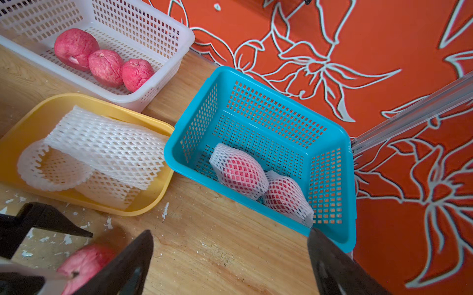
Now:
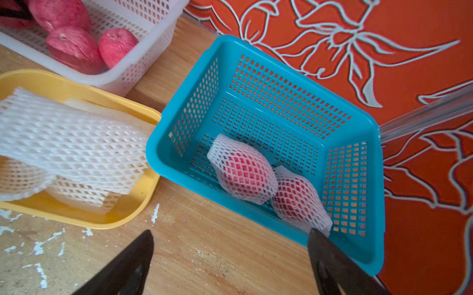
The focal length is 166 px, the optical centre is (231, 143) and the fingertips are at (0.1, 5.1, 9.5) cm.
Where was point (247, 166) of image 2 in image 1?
[242, 167]
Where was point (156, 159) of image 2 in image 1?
[172, 159]
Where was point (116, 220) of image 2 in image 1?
[135, 210]
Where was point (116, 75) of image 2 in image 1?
[140, 96]
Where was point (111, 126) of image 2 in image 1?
[137, 133]
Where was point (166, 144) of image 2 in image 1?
[178, 149]
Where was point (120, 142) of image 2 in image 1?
[143, 145]
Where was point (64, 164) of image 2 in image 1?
[103, 160]
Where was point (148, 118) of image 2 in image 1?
[161, 130]
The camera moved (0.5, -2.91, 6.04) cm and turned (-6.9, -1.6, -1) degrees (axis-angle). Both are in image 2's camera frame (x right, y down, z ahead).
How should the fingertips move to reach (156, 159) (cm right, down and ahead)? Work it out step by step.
Match in image 1: (172, 159)
Lens distortion: small
With the camera's turn undone = (172, 159) rotated by (6.9, 1.6, 1) degrees = (177, 138)
Disparity in x = 177 - 156 = 21 px
Pixels from centre = 177 - 231 = -54 px
Depth = (focal length * move right - pixels from centre * move ahead) / disparity = (166 * 0.5 - (-54) * 6.04) / 21 = (83 - (-326.16)) / 21 = 409.16 / 21 = 19.5 cm
Right of the camera ~ -8.8 cm
Down from the camera ~ 1.7 cm
Offset = (right, down, depth) - fingertips = (-8.8, 1.7, 19.5) - (0.1, 5.1, 9.5) = (-8.9, -3.4, 10.0) cm
Is that point where the fingertips would close? no
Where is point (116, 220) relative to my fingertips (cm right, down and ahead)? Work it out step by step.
Match in image 1: (135, 210)
Lens distortion: small
With the camera's turn undone = (135, 210) rotated by (6.9, 1.6, 1) degrees = (144, 185)
Disparity in y = 185 - 220 = -35 px
Pixels from centre = 185 - 143 = 42 px
Depth = (focal length * move down - pixels from centre * move ahead) / disparity = (166 * (-2.91) - 42 * 6.04) / (-35) = (-483.06 - 253.68) / (-35) = -736.74 / (-35) = 21.0 cm
Right of the camera ~ -14.5 cm
Down from the camera ~ 9.2 cm
Offset = (right, down, depth) - fingertips = (-14.5, 9.2, 21.0) - (0.1, 5.1, 9.5) = (-14.6, 4.1, 11.5) cm
Is that point where the fingertips would close? no
